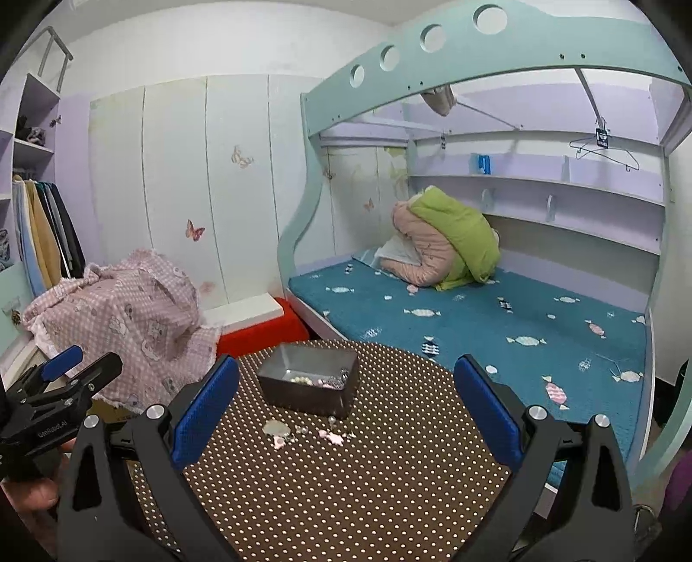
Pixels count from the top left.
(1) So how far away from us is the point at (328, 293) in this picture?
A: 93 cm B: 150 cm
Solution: B
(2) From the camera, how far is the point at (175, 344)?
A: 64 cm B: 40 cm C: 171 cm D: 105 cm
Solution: D
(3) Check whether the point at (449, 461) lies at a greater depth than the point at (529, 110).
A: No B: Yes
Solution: A
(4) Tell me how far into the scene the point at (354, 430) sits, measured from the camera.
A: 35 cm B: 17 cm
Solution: A
